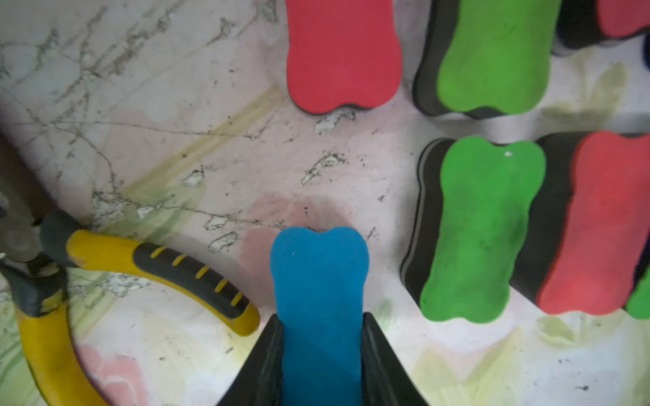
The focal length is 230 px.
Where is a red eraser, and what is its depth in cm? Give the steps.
Position in the image: (344, 61)
Endpoints: (288, 56), (401, 55)
Apparent size = sqrt((401 - 288)^2 + (56 - 55)^2) = 113 px
Actual size: about 3.6 cm
Distance from the camera = focal length * actual size / apparent size = 230 * 3.6 / 113 = 7.3 cm
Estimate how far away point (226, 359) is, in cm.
12.2
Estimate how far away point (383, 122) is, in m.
0.096
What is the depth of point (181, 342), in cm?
11.9
